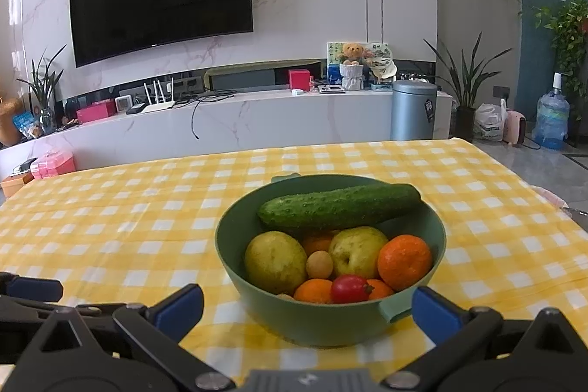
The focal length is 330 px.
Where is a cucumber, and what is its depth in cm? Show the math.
Location: (339, 205)
Edges: (260, 219), (420, 198)
Apparent size = √((420 − 260)² + (219 − 198)²) = 161 px
Physical size ≈ 15.9 cm
Depth = focal length × physical size ÷ apparent size = 330 × 15.9 ÷ 161 = 32.6 cm
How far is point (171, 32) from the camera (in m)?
1.609
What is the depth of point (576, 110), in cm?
186.8
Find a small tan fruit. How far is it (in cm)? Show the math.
Location: (319, 263)
Edges: (305, 264), (333, 264)
Apparent size = 333 − 305 = 28 px
Physical size ≈ 2.4 cm
Depth = focal length × physical size ÷ apparent size = 330 × 2.4 ÷ 28 = 28.3 cm
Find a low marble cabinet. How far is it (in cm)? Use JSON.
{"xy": [226, 123], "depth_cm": 176.9}
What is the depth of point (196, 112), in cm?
171.1
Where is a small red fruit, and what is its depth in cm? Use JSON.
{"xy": [349, 289], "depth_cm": 24.3}
